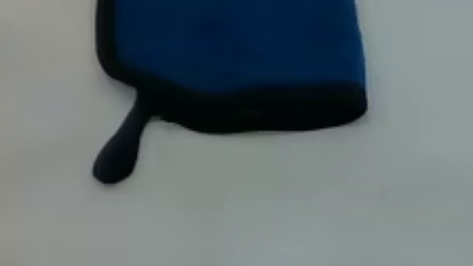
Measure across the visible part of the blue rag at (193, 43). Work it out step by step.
Physical size ≈ 11.3 cm
Opposite edges: (97, 49), (359, 35)
Size in pixels = sqrt((359 - 97)^2 + (49 - 35)^2) = 262 px
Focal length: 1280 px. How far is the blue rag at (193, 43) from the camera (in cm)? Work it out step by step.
Distance from the camera = focal length * physical size / size in pixels = 1280 * 11.3 / 262 = 55.2 cm
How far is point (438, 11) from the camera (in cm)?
58.3
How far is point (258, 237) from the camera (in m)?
0.523
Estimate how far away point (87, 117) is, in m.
0.546
